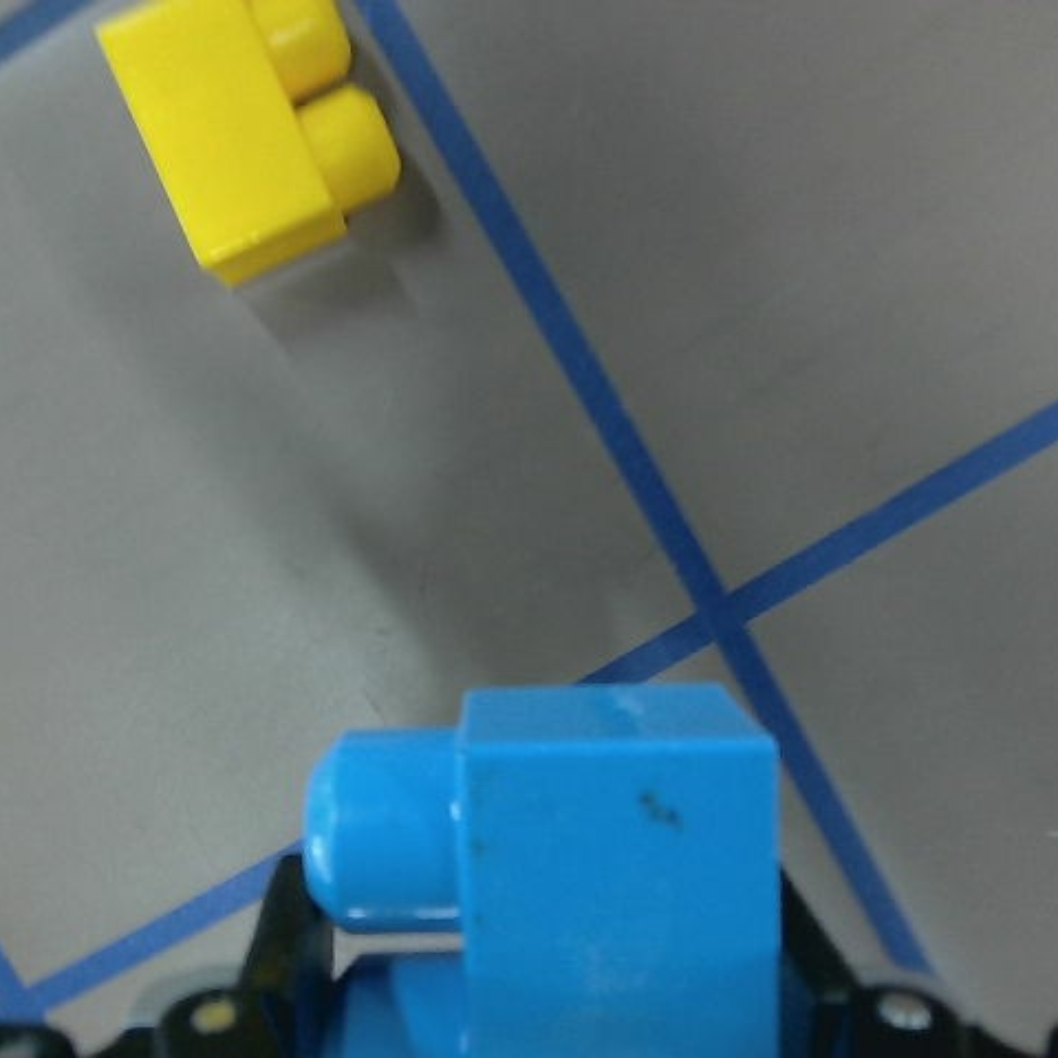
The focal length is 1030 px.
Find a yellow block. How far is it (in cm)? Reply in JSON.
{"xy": [261, 170], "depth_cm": 25.9}
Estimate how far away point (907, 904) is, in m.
0.313
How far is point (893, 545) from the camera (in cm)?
29.6
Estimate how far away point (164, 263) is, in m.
0.288
